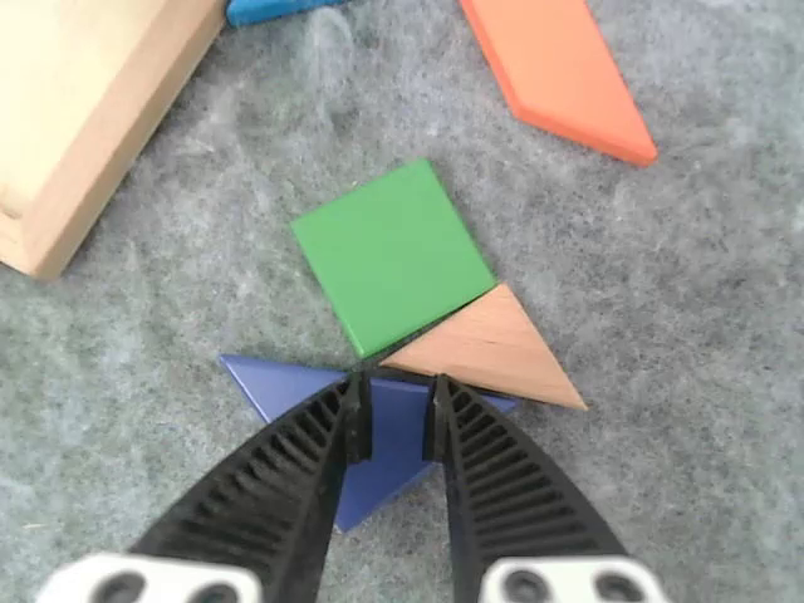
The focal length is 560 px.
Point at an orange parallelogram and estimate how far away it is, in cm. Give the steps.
Pixel: (553, 69)
Endpoints: (507, 104), (609, 55)
Size in the image = sqrt((609 - 507)^2 + (104 - 55)^2) = 113 px
True size ≈ 2.7 cm
Depth = focal length * true size / size in the image = 560 * 2.7 / 113 = 13.4 cm
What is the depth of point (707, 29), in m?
0.15
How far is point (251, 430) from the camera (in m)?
0.14
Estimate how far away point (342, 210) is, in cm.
13.3
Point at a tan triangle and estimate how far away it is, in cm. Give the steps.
Pixel: (484, 353)
Endpoints: (484, 387), (507, 287)
Size in the image = sqrt((507 - 484)^2 + (387 - 287)^2) = 103 px
True size ≈ 2.4 cm
Depth = focal length * true size / size in the image = 560 * 2.4 / 103 = 13.0 cm
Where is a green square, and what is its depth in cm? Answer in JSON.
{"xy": [392, 251], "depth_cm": 13.1}
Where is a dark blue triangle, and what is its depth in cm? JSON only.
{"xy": [279, 383], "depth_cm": 12.8}
